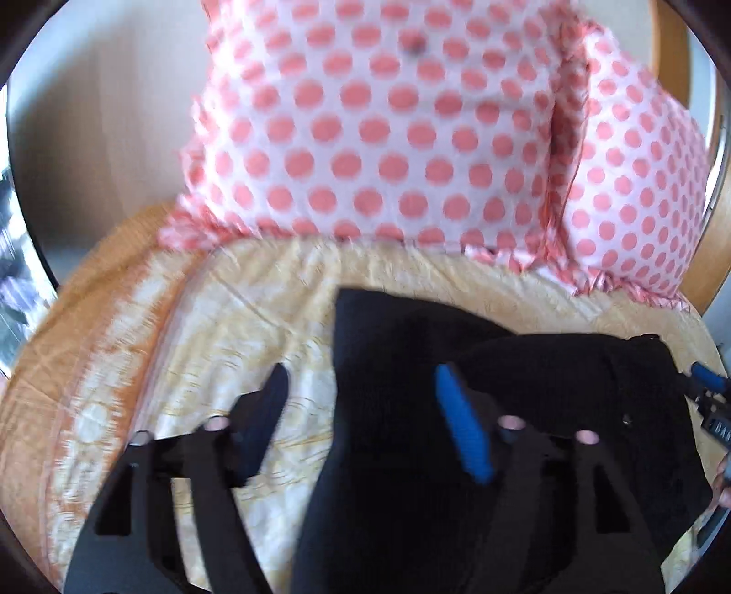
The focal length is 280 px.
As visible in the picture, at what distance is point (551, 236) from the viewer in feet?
0.919

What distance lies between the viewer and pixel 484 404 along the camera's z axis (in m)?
0.079

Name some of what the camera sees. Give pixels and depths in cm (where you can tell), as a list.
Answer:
- yellow patterned bedspread [256,311]: 21.1 cm
- wooden headboard [667,55]
- black pants [525,411]

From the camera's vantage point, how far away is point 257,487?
121 mm

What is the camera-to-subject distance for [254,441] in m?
0.072

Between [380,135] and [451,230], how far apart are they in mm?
119

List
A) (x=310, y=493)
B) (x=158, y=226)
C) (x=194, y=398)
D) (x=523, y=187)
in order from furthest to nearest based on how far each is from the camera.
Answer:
(x=158, y=226) > (x=523, y=187) > (x=194, y=398) > (x=310, y=493)

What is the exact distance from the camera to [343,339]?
19.3 cm

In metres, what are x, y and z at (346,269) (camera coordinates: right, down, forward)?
(-0.017, -0.028, 0.257)

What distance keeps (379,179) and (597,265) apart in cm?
31.3

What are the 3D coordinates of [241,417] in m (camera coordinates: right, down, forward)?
(-0.038, 0.036, 0.074)

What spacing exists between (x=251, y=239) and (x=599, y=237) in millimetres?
437

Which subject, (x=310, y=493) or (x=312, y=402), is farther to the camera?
(x=312, y=402)

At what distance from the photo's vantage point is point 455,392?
91 millimetres

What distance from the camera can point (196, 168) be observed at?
0.285 m

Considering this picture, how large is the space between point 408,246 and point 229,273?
0.602 ft

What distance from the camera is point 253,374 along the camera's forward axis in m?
0.172

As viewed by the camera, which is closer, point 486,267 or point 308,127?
point 308,127
